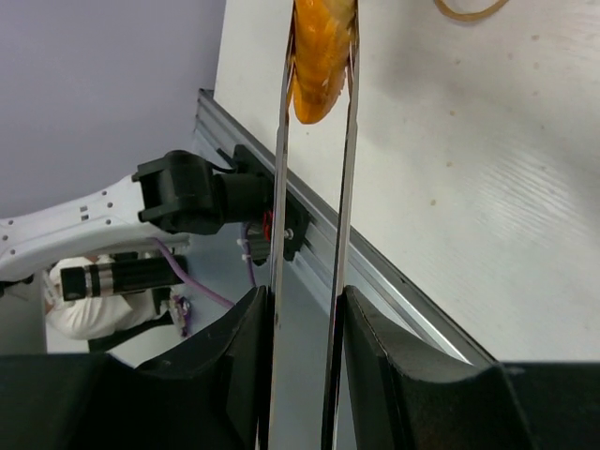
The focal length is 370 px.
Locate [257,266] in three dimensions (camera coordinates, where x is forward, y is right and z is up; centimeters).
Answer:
(53.1, -7.2, -5.1)

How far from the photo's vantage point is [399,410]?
49mm

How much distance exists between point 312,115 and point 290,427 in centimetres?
45.0

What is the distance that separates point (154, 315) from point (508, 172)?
5.578 feet

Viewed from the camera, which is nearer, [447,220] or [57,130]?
[447,220]

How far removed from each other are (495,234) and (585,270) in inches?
2.13

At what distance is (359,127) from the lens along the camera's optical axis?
1.116ft

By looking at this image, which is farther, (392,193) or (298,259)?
(298,259)

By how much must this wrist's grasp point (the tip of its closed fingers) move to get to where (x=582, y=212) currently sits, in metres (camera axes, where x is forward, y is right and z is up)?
(0.052, 0.153, 0.028)

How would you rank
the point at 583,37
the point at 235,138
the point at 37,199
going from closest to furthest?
the point at 583,37, the point at 235,138, the point at 37,199

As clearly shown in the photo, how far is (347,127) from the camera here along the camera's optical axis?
12.93 inches

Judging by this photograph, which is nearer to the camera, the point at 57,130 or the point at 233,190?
the point at 233,190

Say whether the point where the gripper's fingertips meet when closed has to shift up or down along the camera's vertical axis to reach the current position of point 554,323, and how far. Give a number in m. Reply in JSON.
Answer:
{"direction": "down", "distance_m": 0.038}

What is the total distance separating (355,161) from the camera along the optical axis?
348 millimetres

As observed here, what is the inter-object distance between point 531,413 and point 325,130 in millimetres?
370

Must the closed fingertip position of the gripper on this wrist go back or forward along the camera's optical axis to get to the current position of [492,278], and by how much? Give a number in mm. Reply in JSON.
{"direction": "forward", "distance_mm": 98}

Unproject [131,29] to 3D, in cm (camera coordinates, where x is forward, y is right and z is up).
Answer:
(55.3, -26.7, 30.6)

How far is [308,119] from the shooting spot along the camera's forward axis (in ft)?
0.635

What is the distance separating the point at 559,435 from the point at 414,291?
28.5 centimetres

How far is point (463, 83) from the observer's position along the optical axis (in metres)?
0.252

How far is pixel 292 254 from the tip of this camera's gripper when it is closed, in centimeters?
28.9

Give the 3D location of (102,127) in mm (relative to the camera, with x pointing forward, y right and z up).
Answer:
(611, -343, 172)

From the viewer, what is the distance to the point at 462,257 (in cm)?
26.5

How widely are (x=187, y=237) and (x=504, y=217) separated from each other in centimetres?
66.8

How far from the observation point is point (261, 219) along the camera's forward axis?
479 millimetres

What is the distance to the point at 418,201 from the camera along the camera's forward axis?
0.293 metres

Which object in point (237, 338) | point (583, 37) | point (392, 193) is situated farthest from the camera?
point (392, 193)
